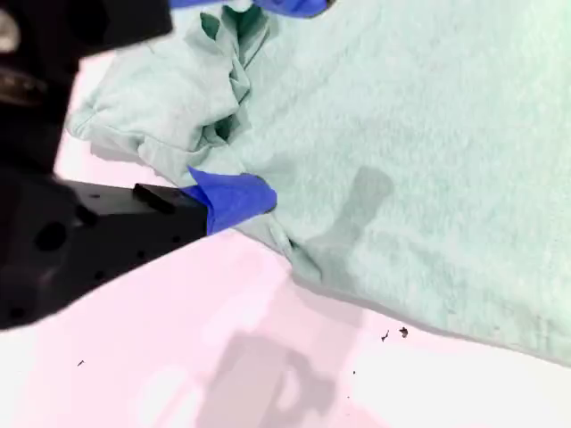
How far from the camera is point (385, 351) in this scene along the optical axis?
12.0cm

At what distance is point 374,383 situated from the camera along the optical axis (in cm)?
11.9
